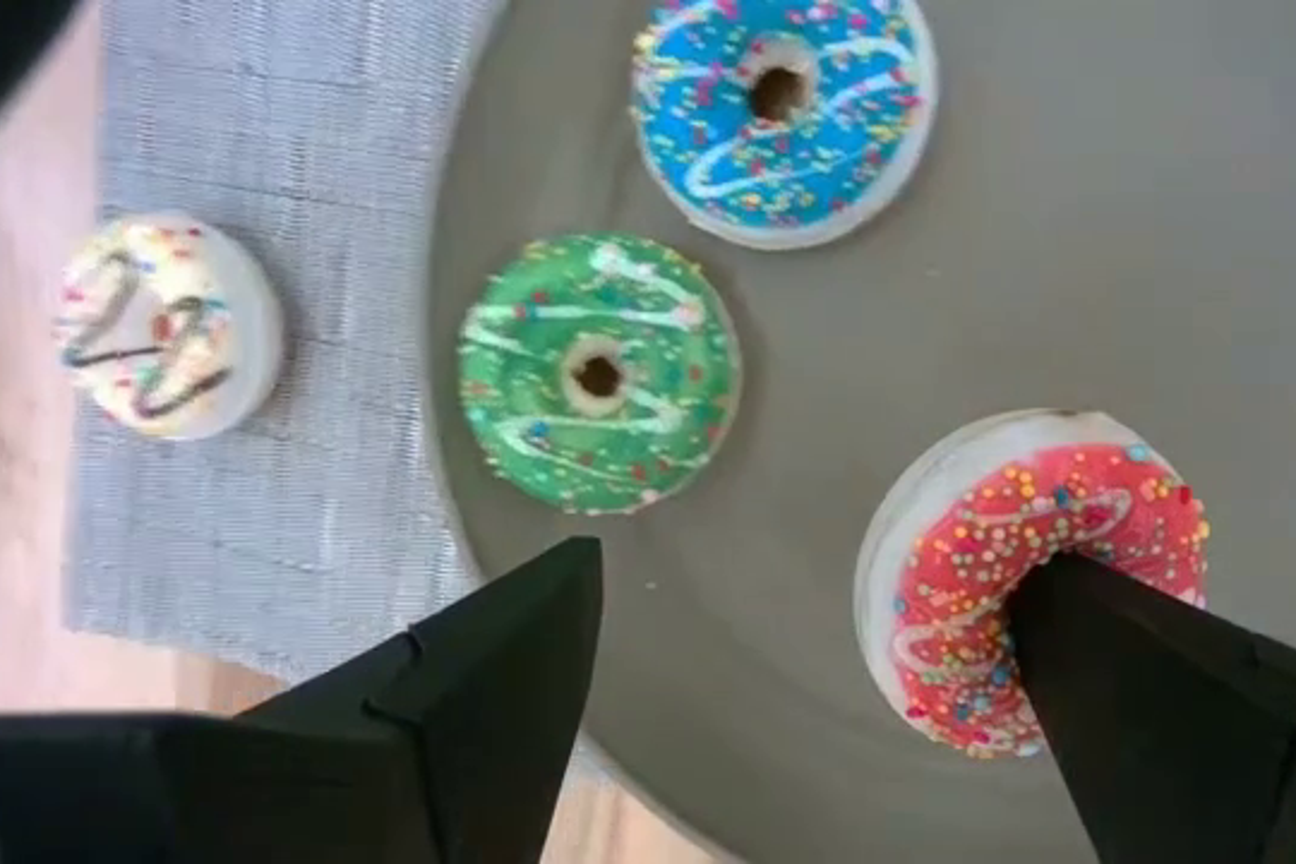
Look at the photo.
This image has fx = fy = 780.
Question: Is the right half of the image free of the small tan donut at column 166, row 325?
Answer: yes

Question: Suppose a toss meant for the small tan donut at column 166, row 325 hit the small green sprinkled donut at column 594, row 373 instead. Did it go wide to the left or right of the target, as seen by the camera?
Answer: right

